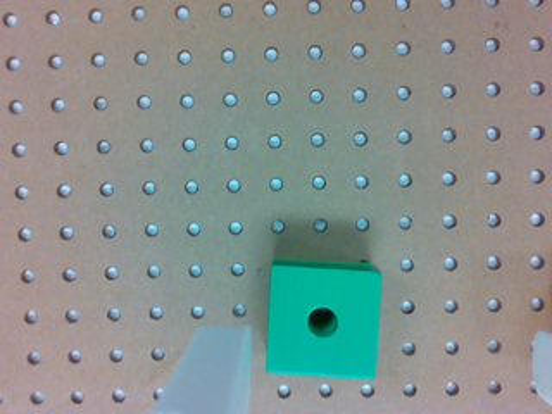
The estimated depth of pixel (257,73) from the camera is 0.308 meters.
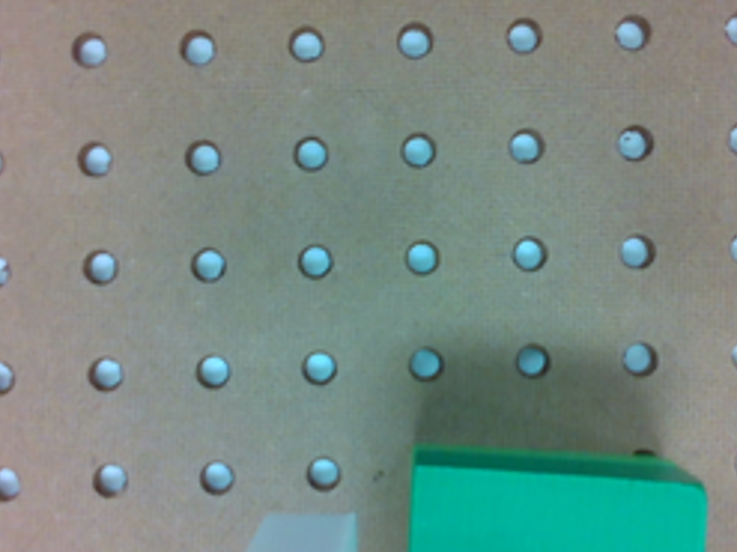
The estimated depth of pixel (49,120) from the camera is 0.220 meters.
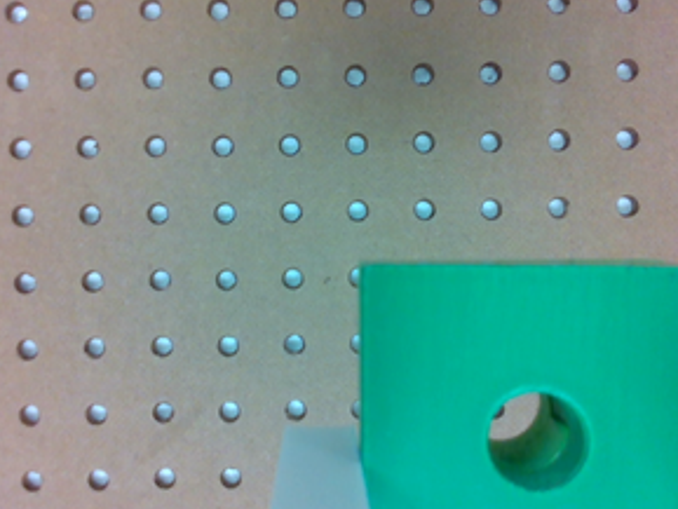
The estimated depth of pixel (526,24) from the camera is 0.270 meters.
